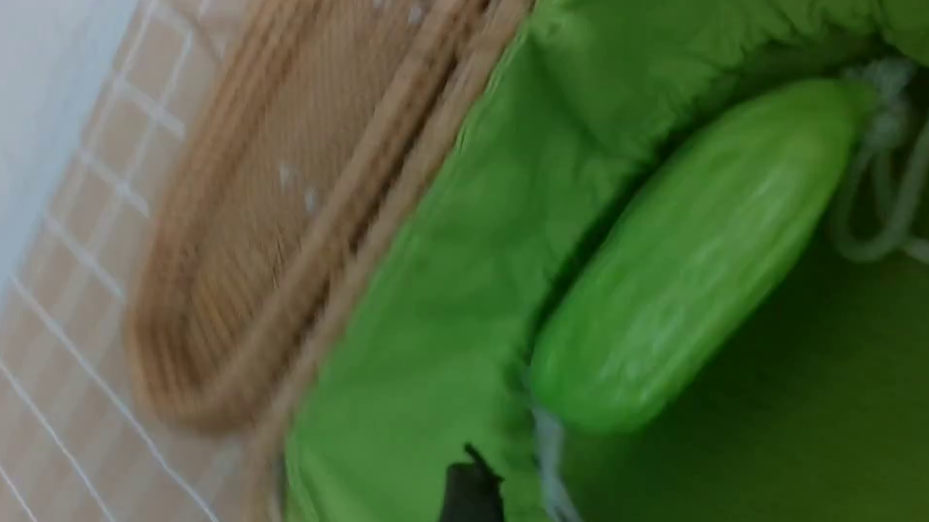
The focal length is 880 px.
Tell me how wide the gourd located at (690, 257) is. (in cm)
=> I'd estimate 4.3 centimetres.
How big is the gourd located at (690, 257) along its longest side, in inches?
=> I'd say 4.4 inches.
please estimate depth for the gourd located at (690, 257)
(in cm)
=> I'd estimate 22.6 centimetres.
